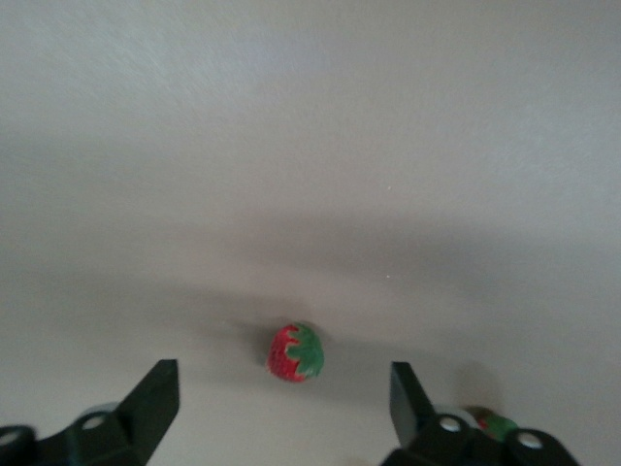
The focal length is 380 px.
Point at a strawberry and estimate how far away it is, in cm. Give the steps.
Location: (296, 352)
Opposite edges: (289, 380), (306, 325)
Apparent size = sqrt((306 - 289)**2 + (380 - 325)**2) = 58 px
Real size ~ 3.0 cm
Depth = focal length * real size / apparent size = 380 * 3.0 / 58 = 19.7 cm
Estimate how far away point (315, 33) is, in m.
0.181
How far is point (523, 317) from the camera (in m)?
0.218
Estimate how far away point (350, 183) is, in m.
0.199
